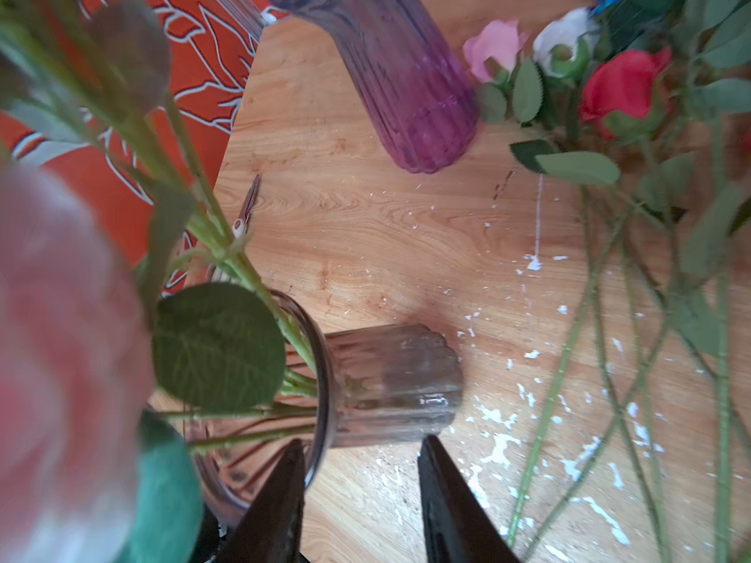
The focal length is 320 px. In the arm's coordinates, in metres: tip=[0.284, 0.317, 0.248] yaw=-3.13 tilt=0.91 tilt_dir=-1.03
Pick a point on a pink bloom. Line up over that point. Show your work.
Pink bloom: pixel (498, 41)
Spot straight below the gripper: (501, 397)
Offset right in the image ~ 0.042 m
Offset up in the image ~ 0.312 m
Image right, in the arm's axes = (cos(yaw), sin(yaw)) = (cos(-3.13), sin(-3.13)) = (-1.000, -0.012)
Image up, in the arm's axes = (-sin(yaw), cos(yaw)) = (0.012, -1.000)
Move = offset right * image right + offset up * image up = 0.042 * (-1.000, -0.012) + 0.312 * (0.012, -1.000) = (-0.038, -0.313) m
Goal = tip + move = (0.284, 0.317) + (-0.038, -0.313) = (0.246, 0.004) m
Length of the move = sqrt((-0.038)**2 + (-0.313)**2) = 0.315 m
Lined up to begin with (within 0.02 m)? 0.315 >= 0.02, so no
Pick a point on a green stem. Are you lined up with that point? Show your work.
Green stem: pixel (620, 224)
Spot straight below the gripper: (501, 397)
Offset right in the image ~ 0.106 m
Offset up in the image ~ 0.128 m
Image right, in the arm's axes = (cos(yaw), sin(yaw)) = (cos(-3.13), sin(-3.13)) = (-1.000, -0.012)
Image up, in the arm's axes = (-sin(yaw), cos(yaw)) = (0.012, -1.000)
Move = offset right * image right + offset up * image up = 0.106 * (-1.000, -0.012) + 0.128 * (0.012, -1.000) = (-0.104, -0.129) m
Goal = tip + move = (0.284, 0.317) + (-0.104, -0.129) = (0.180, 0.188) m
Length of the move = sqrt((-0.104)**2 + (-0.129)**2) = 0.166 m
Lined up (within 0.02 m)? 0.166 >= 0.02, so no
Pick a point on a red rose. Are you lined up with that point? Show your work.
Red rose: pixel (620, 85)
Spot straight below the gripper: (501, 397)
Offset right in the image ~ 0.116 m
Offset up in the image ~ 0.208 m
Image right, in the arm's axes = (cos(yaw), sin(yaw)) = (cos(-3.13), sin(-3.13)) = (-1.000, -0.012)
Image up, in the arm's axes = (-sin(yaw), cos(yaw)) = (0.012, -1.000)
Move = offset right * image right + offset up * image up = 0.116 * (-1.000, -0.012) + 0.208 * (0.012, -1.000) = (-0.114, -0.209) m
Goal = tip + move = (0.284, 0.317) + (-0.114, -0.209) = (0.170, 0.108) m
Length of the move = sqrt((-0.114)**2 + (-0.209)**2) = 0.238 m
Lined up (within 0.02 m)? 0.238 >= 0.02, so no
